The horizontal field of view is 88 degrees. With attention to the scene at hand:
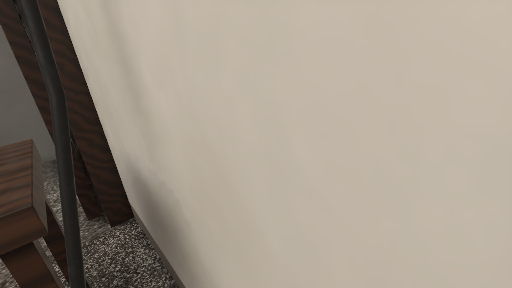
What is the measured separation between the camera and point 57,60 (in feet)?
2.642

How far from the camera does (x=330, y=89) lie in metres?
0.130

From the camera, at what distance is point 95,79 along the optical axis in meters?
0.699

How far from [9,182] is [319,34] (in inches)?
19.89

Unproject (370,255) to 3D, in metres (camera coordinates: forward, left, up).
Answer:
(0.145, -0.063, -0.061)

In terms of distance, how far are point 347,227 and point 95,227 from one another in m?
1.170

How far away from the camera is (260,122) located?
0.184 m

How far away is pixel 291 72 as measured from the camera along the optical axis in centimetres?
14.6

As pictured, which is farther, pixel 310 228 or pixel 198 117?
pixel 198 117

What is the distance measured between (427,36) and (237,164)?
16.9 centimetres

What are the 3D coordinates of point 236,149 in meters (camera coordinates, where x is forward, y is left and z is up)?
(0.224, 0.017, -0.005)

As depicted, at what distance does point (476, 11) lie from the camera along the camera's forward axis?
80mm

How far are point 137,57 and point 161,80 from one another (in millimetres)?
76

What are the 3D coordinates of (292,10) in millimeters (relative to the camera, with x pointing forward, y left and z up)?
(132, -18, 67)

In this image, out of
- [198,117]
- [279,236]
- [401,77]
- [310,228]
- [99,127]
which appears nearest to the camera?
[401,77]

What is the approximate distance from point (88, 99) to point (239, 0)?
90.8 cm

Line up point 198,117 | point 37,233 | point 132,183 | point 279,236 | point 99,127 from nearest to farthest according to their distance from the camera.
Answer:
point 279,236, point 198,117, point 37,233, point 132,183, point 99,127

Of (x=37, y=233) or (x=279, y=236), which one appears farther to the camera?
(x=37, y=233)

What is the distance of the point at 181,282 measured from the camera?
69.2cm

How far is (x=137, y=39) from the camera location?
0.330 metres

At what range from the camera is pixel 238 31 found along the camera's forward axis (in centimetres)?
17.0

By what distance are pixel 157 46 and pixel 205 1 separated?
121 millimetres

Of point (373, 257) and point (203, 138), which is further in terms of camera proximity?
point (203, 138)
